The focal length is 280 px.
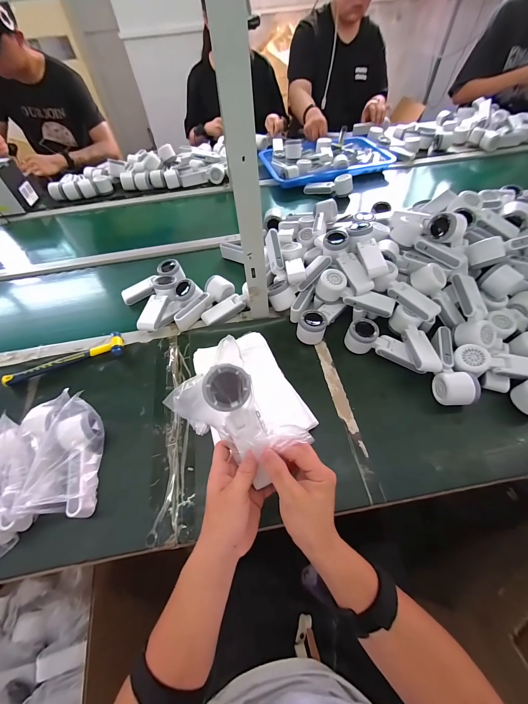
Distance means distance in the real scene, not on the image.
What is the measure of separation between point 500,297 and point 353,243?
12.73 inches

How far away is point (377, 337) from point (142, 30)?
2260 millimetres

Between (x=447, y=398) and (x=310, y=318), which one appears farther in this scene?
(x=310, y=318)

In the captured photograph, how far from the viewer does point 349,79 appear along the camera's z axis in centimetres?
142.9

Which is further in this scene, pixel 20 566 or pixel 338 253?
pixel 338 253

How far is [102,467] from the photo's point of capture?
482 mm

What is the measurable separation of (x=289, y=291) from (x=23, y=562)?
2.162 ft

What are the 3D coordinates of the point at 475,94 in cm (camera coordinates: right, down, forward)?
(97.4, -118.4, 128.1)

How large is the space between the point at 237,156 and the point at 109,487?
0.55 m

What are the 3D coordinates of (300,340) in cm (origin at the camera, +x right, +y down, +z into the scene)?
(8.0, -2.6, 61.0)

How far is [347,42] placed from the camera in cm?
132.6

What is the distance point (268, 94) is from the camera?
1332mm

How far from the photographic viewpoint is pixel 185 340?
2.035ft

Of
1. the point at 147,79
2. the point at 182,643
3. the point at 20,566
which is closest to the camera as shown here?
the point at 182,643

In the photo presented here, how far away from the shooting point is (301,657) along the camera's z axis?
0.43 meters

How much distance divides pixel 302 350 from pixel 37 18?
2.46 m

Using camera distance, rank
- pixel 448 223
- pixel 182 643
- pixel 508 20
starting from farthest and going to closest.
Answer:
pixel 508 20 > pixel 448 223 > pixel 182 643

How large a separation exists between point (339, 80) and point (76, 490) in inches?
79.91

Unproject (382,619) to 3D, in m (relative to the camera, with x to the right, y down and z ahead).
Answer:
(0.121, 0.275, 0.286)

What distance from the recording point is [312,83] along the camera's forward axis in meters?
1.35

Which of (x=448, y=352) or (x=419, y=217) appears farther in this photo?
(x=419, y=217)

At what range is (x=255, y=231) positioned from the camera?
1.569 feet

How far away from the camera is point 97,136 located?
126.3 cm
